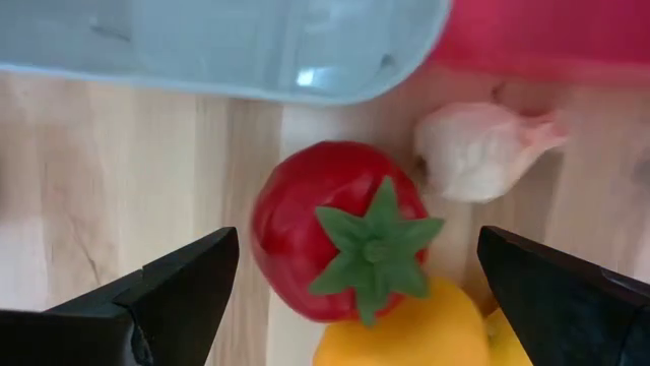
Query: Would the white garlic bulb be narrow enough for fingers opened to 11 cm? (Y/N)
Result: Y
Query: Relative to the white garlic bulb, tell me if the red tomato @ [335, 229] is right or left in the image.
Result: left
Query: As seen in the frame, should the red tomato @ [335, 229] be carried up or down to reach the white garlic bulb?
Result: up
Query: With the white garlic bulb as the fixed target, is the yellow lemon moved down or up in the image?
Result: up
